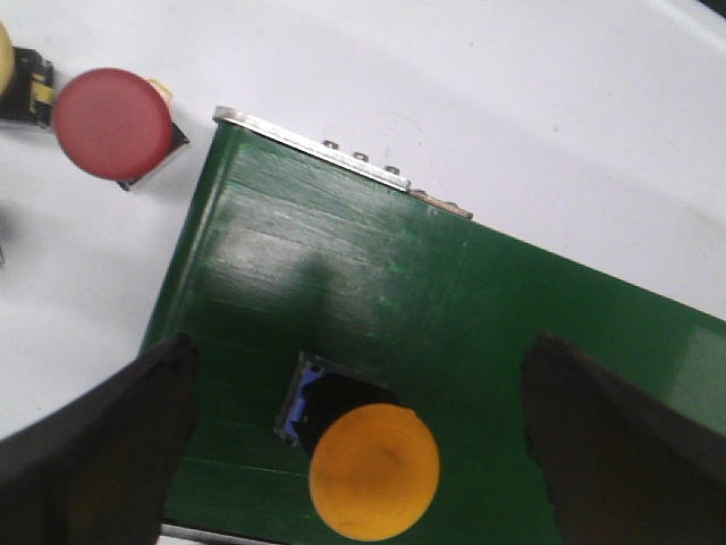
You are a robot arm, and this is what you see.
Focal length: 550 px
**Question:** How wide is the large red button at (x=111, y=119), so I know how far to open the claw?
**Answer:** 3.7 centimeters

**Question:** How far is the yellow button at (x=374, y=466) from me, looking through this camera?
**Answer:** 14.8 centimeters

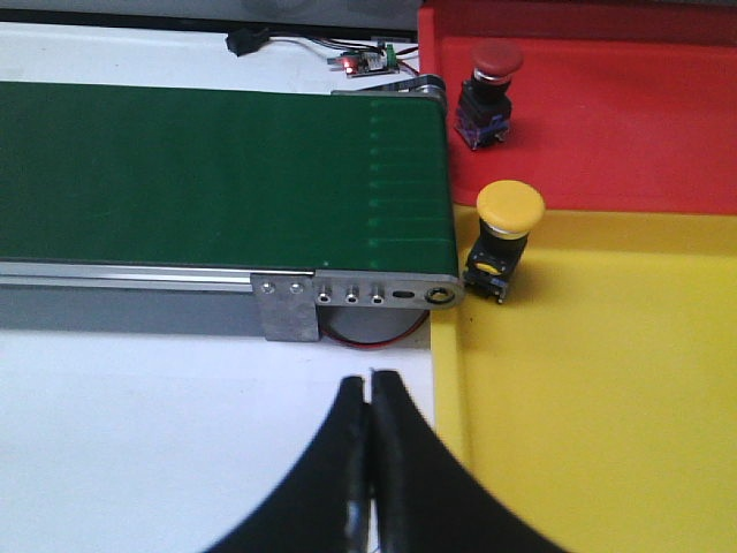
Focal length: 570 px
**Question:** How wide is the yellow button at (x=510, y=206), so I know how far to open the claw?
**Answer:** 3.7 centimeters

**Question:** How far is the red tray at (x=623, y=95) from me, looking through this camera?
**Answer:** 49.3 centimeters

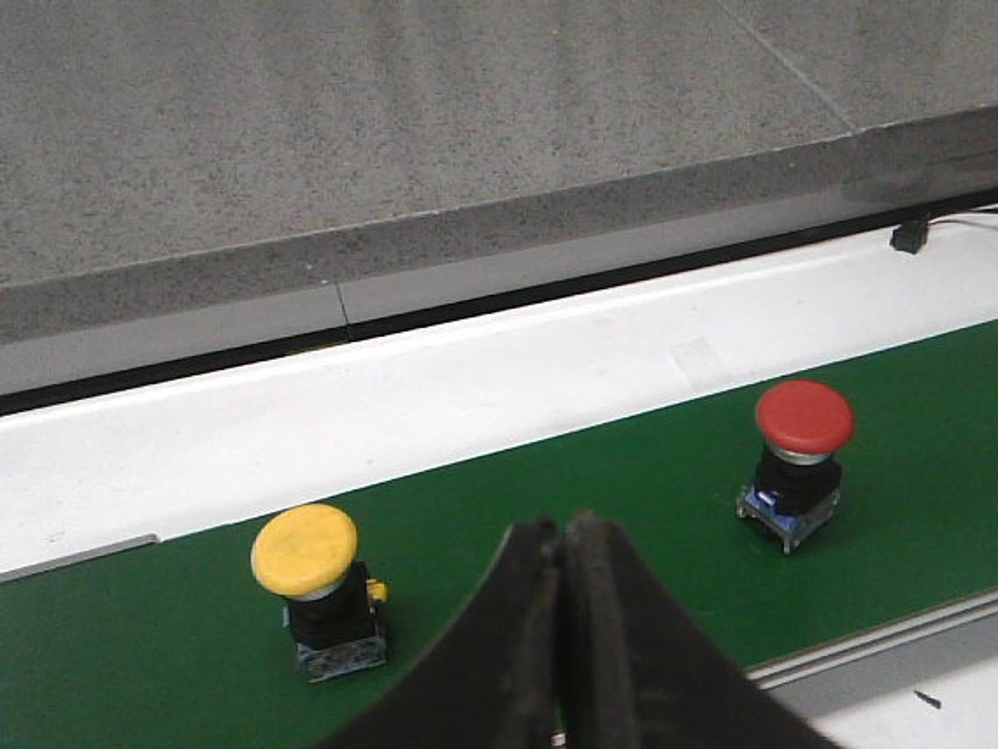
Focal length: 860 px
**Question:** How far is the large red button at (x=804, y=416) from me, looking through this camera?
**Answer:** 34.0 centimeters

